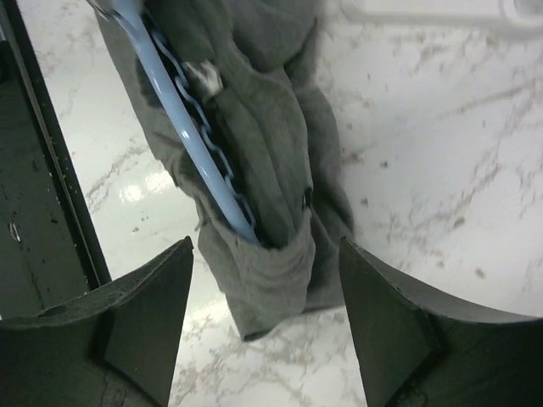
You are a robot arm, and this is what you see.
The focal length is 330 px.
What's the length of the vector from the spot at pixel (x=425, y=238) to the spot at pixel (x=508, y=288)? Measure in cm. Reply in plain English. Just about 9.8 cm.
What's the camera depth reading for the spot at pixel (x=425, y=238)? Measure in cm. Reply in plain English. 35.2 cm.
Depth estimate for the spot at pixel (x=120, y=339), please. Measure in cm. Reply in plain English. 7.8 cm from the camera.
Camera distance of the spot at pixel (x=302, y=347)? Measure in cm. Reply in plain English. Somewhere near 35.8 cm.
